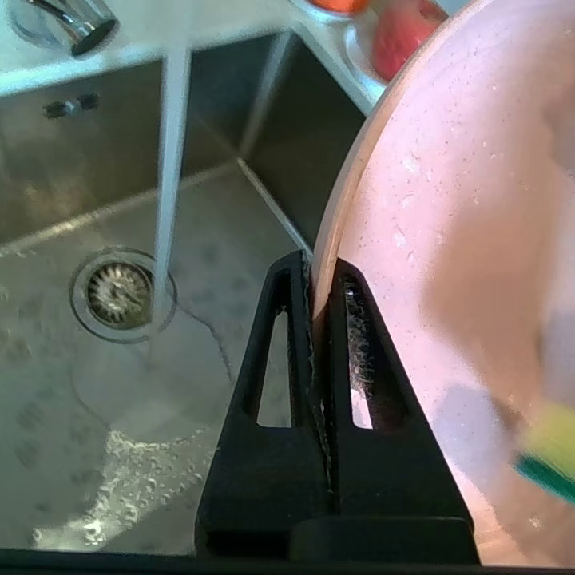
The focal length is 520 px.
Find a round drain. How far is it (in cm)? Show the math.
Position in the image: (113, 286)
Edge pixels: (71, 292), (151, 297)
Size in pixels = sqrt((151 - 71)**2 + (297 - 292)**2) = 80 px
Physical size ~ 8.4 cm
Distance from the camera = focal length * physical size / size in pixels = 520 * 8.4 / 80 = 54.6 cm
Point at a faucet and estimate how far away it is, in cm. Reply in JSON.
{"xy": [87, 25], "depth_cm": 37.8}
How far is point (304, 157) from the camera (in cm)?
58.8
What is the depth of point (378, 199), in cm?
15.4
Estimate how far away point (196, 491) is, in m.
0.497
